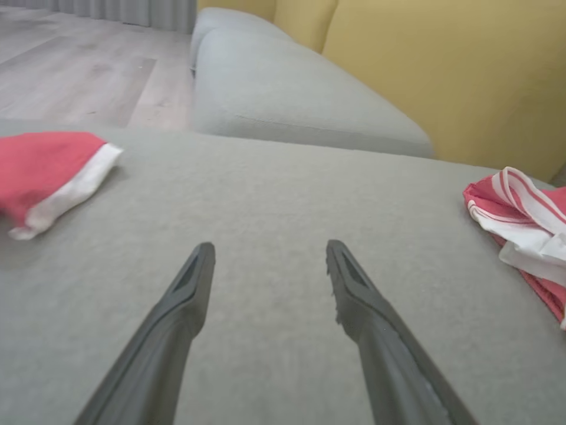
[INFO] viewer distance to point (509, 397): 168 mm
[INFO] which nearer point (432, 59) vs point (212, 205): Point (212, 205)
[INFO] point (42, 113) camera range: 1071 mm
